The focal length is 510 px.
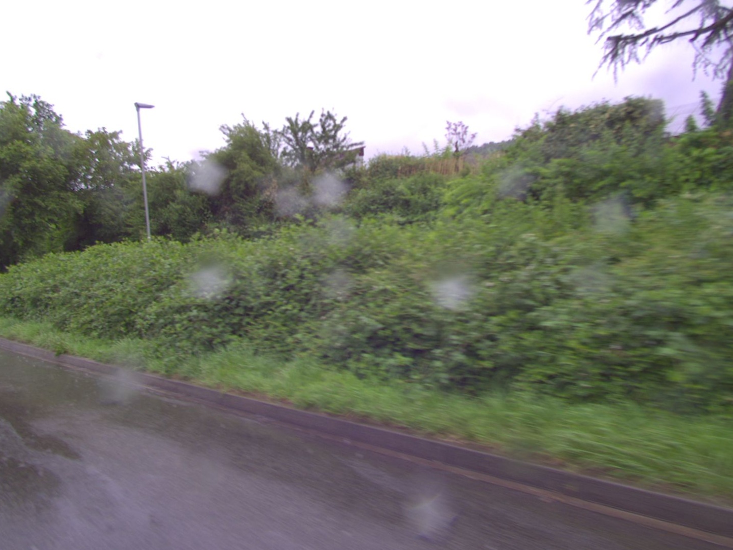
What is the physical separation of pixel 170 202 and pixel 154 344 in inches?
574

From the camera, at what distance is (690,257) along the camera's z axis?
5121 millimetres

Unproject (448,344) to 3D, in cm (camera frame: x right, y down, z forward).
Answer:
(88, 73, 554)

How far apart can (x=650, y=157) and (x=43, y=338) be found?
12.9 m

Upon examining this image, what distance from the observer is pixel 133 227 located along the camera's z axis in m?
22.3

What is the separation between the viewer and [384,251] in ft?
25.7

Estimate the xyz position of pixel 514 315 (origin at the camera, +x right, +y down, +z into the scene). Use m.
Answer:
(1.51, 0.40, 5.28)

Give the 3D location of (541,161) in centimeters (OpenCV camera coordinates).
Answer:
(426, -269, 1262)

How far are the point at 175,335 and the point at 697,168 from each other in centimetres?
1095

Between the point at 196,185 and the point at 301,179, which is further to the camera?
the point at 196,185

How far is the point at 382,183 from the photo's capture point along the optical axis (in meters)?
16.2

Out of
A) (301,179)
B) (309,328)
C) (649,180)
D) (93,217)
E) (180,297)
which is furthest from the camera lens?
(93,217)

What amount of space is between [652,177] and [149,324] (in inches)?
389

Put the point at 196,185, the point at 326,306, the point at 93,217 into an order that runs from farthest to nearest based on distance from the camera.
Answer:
the point at 93,217 → the point at 196,185 → the point at 326,306

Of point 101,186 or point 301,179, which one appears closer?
point 301,179

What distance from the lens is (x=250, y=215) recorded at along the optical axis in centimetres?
1807

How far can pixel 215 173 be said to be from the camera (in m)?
18.1

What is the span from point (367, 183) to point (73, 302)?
959cm

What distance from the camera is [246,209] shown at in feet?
58.1

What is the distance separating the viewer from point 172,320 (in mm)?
8687

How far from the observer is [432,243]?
821 centimetres

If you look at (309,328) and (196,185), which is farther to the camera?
(196,185)

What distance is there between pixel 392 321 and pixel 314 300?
76.3 inches
